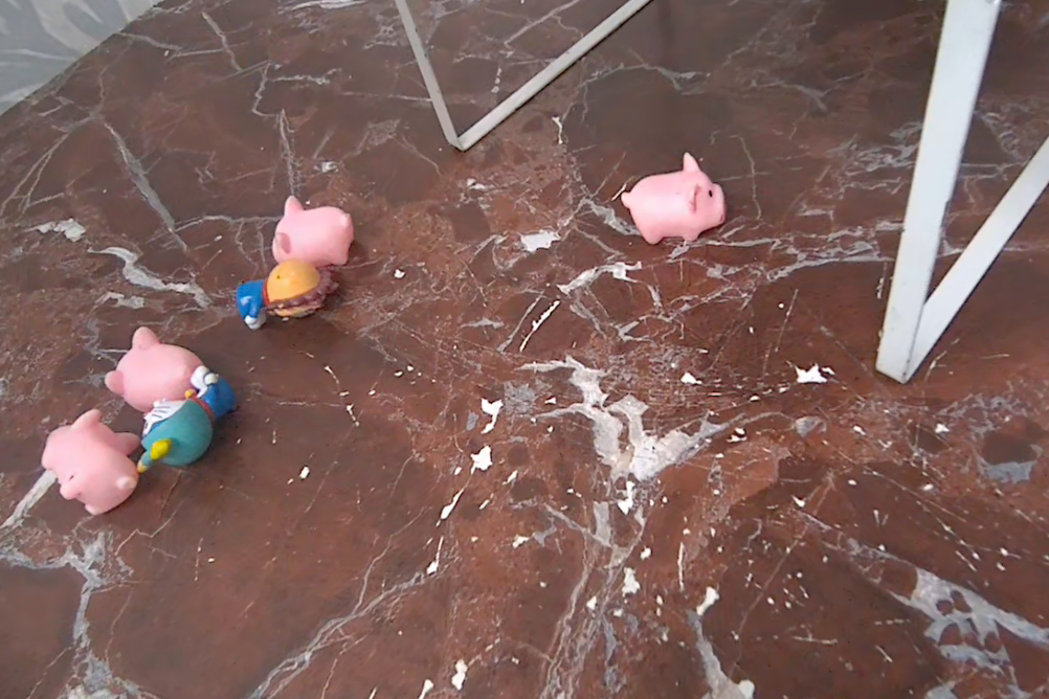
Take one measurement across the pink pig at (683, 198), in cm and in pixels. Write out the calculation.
True span ≈ 4.2 cm
Opposite edges: (636, 227), (713, 182)
Span in pixels = √((713 − 636)² + (227 − 182)²) = 89 px
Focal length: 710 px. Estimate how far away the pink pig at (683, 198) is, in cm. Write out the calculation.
Depth = focal length × true span ÷ span in pixels = 710 × 4.2 ÷ 89 = 33.5 cm
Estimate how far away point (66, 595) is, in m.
0.306
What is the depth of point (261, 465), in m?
0.328
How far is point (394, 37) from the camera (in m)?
0.553
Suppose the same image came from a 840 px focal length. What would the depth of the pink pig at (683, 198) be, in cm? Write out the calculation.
Depth = focal length × true span ÷ span in pixels = 840 × 4.2 ÷ 89 = 39.6 cm
